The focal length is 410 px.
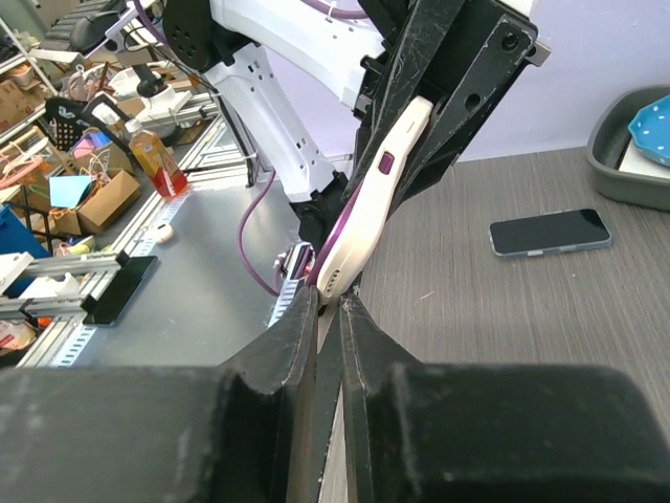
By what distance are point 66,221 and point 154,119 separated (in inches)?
65.31

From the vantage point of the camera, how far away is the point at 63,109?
298.0 centimetres

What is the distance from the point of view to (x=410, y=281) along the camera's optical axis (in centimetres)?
59.2

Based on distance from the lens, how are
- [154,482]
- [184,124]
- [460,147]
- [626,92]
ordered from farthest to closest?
[184,124] > [626,92] > [460,147] > [154,482]

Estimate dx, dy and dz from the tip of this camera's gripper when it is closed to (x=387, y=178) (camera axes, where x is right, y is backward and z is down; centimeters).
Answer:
(2.1, 0.0, -4.4)

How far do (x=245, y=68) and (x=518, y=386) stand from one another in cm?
49.5

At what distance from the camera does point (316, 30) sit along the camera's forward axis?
0.36 metres

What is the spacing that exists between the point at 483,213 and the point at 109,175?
2.85 meters

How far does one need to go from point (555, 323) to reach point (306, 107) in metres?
0.61

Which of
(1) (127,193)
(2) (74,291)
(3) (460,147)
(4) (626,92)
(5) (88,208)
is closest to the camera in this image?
(3) (460,147)

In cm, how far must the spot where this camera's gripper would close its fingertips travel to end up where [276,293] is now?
49.2

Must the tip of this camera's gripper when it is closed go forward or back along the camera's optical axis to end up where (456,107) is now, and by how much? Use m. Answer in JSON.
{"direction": "forward", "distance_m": 0.070}

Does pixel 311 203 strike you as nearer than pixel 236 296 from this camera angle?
Yes

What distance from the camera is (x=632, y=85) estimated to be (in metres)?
0.68

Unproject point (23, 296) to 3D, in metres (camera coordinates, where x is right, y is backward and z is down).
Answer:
(-0.653, -0.845, 0.094)

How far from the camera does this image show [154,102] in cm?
139.3

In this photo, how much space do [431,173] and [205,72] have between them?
327mm

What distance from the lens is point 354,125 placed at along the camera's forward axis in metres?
0.85

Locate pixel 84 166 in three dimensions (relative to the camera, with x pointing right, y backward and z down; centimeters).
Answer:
(-179.4, -288.8, -60.4)

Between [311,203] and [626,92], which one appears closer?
[311,203]

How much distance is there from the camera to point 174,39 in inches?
17.36

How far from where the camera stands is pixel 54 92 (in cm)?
362.8

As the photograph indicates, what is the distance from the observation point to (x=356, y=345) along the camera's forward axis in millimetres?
92

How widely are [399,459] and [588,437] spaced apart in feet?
0.06

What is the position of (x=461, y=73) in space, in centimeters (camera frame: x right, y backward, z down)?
(6.9, -22.7, -9.9)

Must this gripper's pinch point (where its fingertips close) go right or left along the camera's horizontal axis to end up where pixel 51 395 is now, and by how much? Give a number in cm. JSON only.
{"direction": "left", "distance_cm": 2.0}
